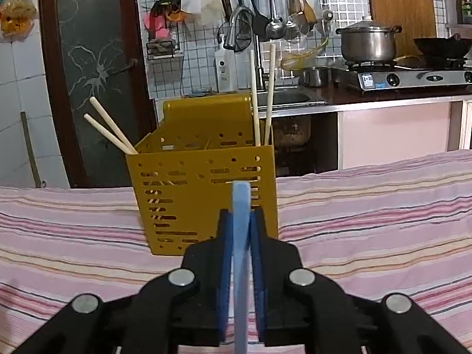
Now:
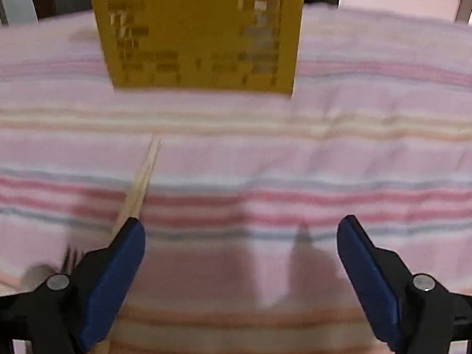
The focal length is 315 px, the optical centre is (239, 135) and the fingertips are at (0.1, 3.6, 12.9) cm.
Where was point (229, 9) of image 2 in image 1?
[228, 204]
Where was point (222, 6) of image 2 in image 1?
[224, 202]
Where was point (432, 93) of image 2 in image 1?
[388, 233]
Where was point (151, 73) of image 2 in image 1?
[178, 245]
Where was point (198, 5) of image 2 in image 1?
[208, 202]
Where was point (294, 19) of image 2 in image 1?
[272, 207]
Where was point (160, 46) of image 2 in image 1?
[185, 228]
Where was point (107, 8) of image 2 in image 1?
[146, 201]
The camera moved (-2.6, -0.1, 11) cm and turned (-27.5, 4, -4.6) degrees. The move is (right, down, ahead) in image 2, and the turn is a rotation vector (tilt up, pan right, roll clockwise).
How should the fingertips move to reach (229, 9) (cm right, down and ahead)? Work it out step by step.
Same point in image 1: (228, 204)
Lens distortion: too large to triangulate
Depth by eye ≈ 19.8 cm
Right of the camera ≈ -0.7 cm
Down from the camera ≈ -8.4 cm
Offset = (right, down, depth) − fingertips = (-0.7, -8.4, 19.8) − (0.1, 3.6, 12.9) = (-0.8, -12.0, 6.9) cm
Between the fingers? no
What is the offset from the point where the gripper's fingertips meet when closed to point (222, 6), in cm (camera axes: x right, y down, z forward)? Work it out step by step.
Same point in image 1: (224, 202)
Lens distortion: too large to triangulate
Depth by eye ≈ 19.6 cm
Right of the camera ≈ -1.1 cm
Down from the camera ≈ -8.5 cm
Offset = (right, down, depth) − fingertips = (-1.1, -8.5, 19.6) − (0.1, 3.6, 12.9) = (-1.2, -12.1, 6.7) cm
Between the fingers? no
